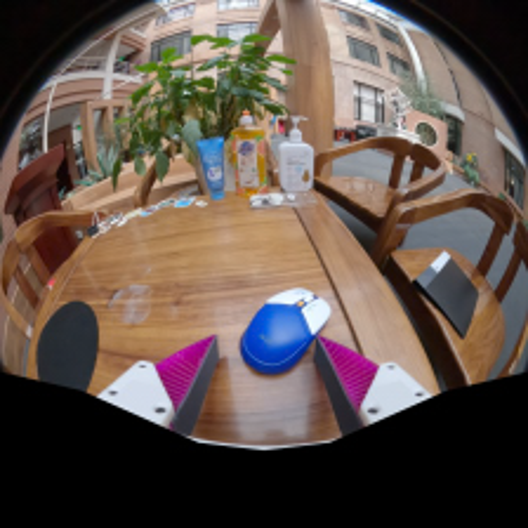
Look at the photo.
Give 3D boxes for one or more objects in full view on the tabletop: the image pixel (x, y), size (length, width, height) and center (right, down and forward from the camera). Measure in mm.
1. blue and white computer mouse: [288, 324], [100, 56, 40], [24, 64, 194] mm

